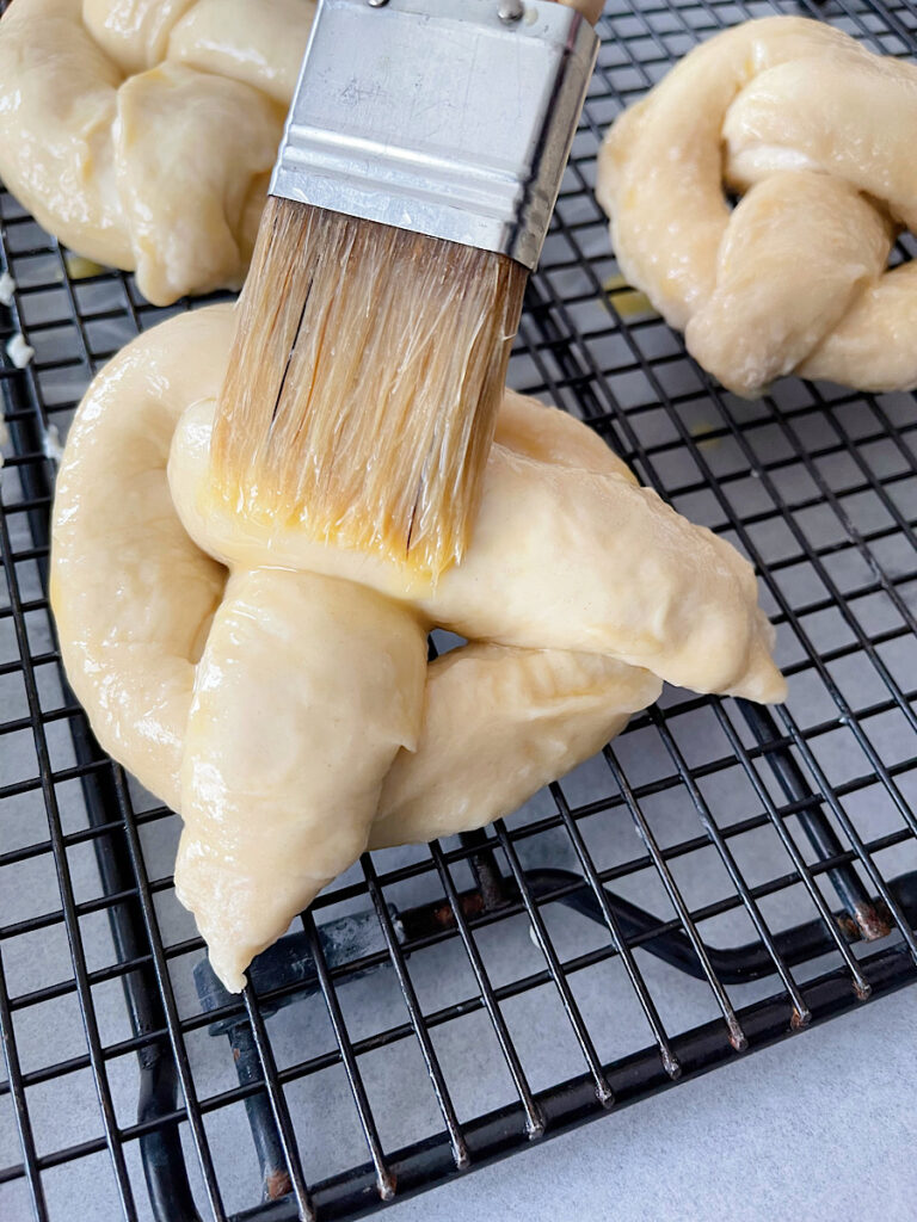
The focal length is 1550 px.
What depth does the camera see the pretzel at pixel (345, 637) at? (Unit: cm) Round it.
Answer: around 22 centimetres
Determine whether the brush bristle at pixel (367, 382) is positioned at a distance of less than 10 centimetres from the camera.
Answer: no
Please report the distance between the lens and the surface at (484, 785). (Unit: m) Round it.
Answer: around 0.24 metres
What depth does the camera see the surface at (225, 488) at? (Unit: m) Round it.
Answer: around 0.22 metres
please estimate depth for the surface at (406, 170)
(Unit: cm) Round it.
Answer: around 20 centimetres
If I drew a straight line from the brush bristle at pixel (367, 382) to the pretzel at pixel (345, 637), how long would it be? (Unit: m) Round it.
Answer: around 0.04 metres
